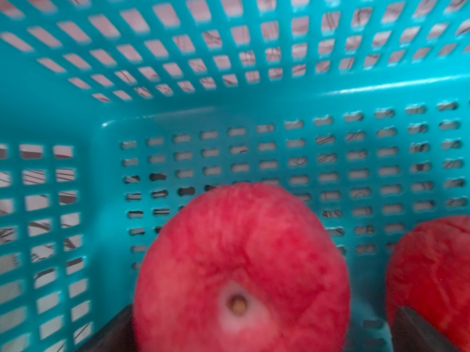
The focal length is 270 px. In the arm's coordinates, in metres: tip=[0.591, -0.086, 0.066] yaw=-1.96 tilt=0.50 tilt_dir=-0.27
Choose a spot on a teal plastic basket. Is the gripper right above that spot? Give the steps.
Teal plastic basket: at (416, 78)
Going straight down, the gripper lands at: (270, 321)
Gap right in the image ~ 0.069 m
Gap up in the image ~ 0.092 m
Image right, in the arm's axes = (cos(yaw), sin(yaw)) = (cos(-1.96), sin(-1.96)) = (-0.379, -0.925)
Image up, in the arm's axes = (-sin(yaw), cos(yaw)) = (0.925, -0.379)
Move = gap right * image right + gap up * image up = 0.069 * (-0.379, -0.925) + 0.092 * (0.925, -0.379) = (0.059, -0.099) m
New position = tip + move = (0.591, -0.086) + (0.059, -0.099) = (0.650, -0.185) m
Length of the move = sqrt(0.059**2 + (-0.099)**2) = 0.115 m
Lined up (within 0.02 m)? 0.115 >= 0.02, so no
